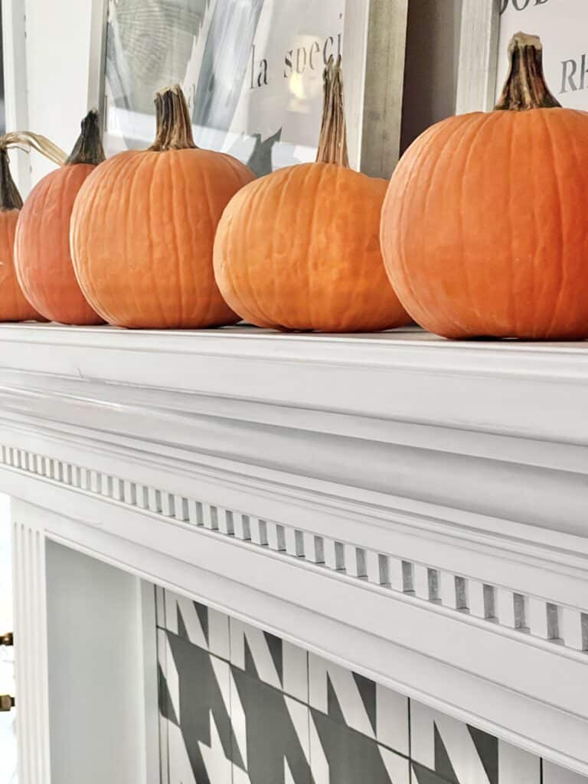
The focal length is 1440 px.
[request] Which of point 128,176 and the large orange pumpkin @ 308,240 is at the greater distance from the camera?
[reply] It would be point 128,176.
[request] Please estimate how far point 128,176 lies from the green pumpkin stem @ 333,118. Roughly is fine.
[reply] It's about 24 cm.
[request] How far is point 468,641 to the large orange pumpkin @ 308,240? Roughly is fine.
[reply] Looks like 36 cm.
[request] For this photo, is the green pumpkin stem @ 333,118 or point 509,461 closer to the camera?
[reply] Point 509,461.
